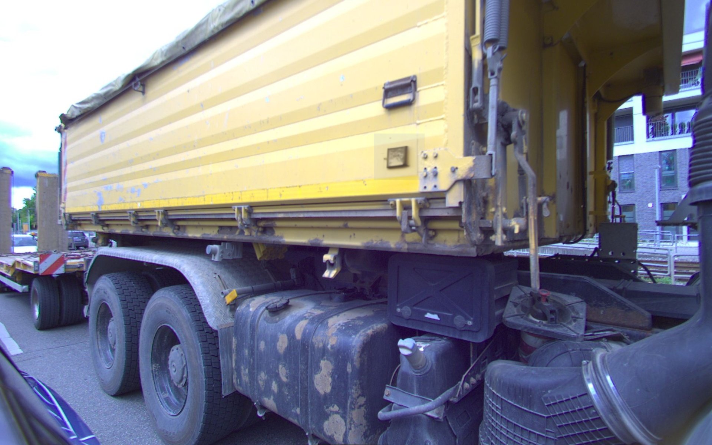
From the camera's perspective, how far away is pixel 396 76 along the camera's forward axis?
1189 millimetres

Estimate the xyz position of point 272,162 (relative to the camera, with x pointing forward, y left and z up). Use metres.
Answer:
(1.93, 0.40, 0.30)

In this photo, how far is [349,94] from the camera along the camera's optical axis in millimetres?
1416

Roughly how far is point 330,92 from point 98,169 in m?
2.77

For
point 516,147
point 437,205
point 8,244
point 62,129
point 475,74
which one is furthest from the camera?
point 8,244

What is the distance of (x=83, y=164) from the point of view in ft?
11.5

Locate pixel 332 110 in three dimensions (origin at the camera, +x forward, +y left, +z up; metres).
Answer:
(1.47, 0.07, 0.43)

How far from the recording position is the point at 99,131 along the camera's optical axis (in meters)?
3.14

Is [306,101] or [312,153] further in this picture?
[312,153]

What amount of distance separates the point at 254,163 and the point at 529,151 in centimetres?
128

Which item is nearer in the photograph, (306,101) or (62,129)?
(306,101)

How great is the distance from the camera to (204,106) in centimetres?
181

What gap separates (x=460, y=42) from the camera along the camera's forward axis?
3.55 ft

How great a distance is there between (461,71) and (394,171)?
0.58m

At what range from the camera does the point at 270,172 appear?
190cm

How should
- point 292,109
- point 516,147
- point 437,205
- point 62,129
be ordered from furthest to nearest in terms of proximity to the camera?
point 62,129
point 292,109
point 516,147
point 437,205

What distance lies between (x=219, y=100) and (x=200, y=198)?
62cm

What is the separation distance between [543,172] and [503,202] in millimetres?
302

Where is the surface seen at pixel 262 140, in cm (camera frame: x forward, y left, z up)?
(188, 45, 40)

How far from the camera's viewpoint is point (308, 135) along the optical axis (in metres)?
1.85

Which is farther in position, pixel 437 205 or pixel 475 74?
pixel 437 205

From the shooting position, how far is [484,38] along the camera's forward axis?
104 centimetres

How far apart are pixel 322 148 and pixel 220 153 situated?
1.55ft
